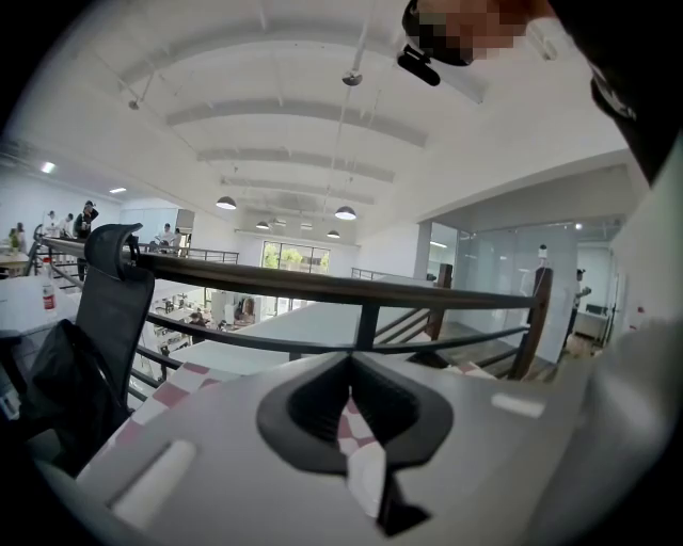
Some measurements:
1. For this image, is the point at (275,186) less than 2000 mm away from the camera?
No.
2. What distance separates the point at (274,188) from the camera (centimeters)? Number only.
417.3
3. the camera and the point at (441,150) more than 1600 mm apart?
Yes.
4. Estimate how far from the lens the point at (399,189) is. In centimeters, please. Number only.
356.9
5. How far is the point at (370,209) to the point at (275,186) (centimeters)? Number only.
313.4
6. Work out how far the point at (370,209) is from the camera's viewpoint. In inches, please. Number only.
207.7
